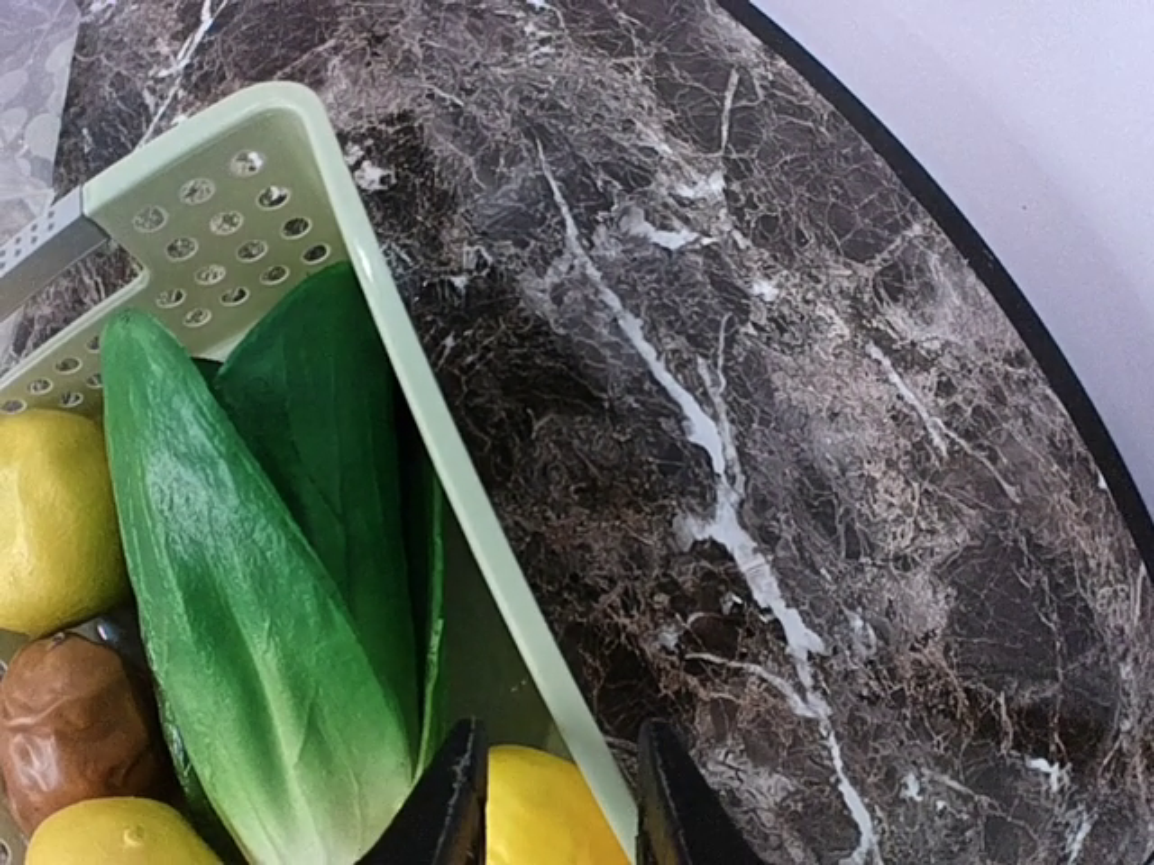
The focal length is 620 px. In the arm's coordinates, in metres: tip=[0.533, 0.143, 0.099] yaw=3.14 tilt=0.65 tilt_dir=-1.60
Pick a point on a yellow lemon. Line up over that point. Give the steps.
Yellow lemon: pixel (62, 559)
Spot straight below the gripper: (562, 747)
Offset right in the picture: about -0.138 m
Offset up in the picture: about 0.025 m
Picture right, in the arm's axes = (cos(yaw), sin(yaw)) = (cos(3.14), sin(3.14)) = (-1.000, 0.002)
Picture up, in the arm's axes = (-sin(yaw), cos(yaw)) = (-0.002, -1.000)
Move = offset right * picture right + offset up * picture up = -0.138 * (-1.000, 0.002) + 0.025 * (-0.002, -1.000) = (0.138, -0.025) m
Goal = tip + move = (0.533, 0.143) + (0.138, -0.025) = (0.671, 0.118) m
Distance to move = sqrt(0.138^2 + (-0.025)^2) = 0.140 m
Lined up already (within 0.02 m)? 0.140 >= 0.02, so no
